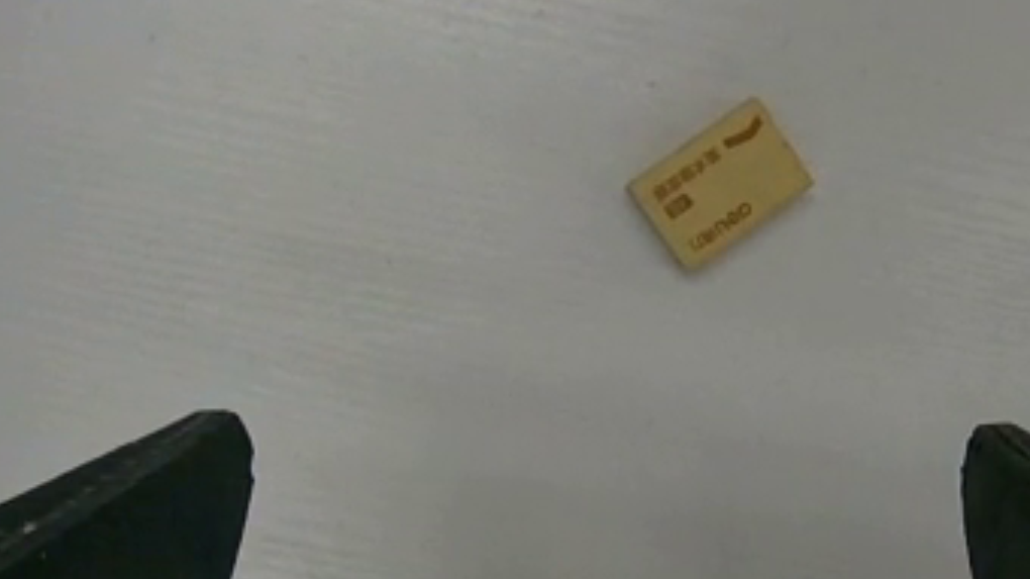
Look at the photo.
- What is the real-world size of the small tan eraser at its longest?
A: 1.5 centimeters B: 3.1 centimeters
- B: 3.1 centimeters
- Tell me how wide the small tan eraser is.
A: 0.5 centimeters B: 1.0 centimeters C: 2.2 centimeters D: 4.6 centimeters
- C: 2.2 centimeters
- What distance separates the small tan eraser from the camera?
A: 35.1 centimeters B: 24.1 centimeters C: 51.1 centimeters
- B: 24.1 centimeters
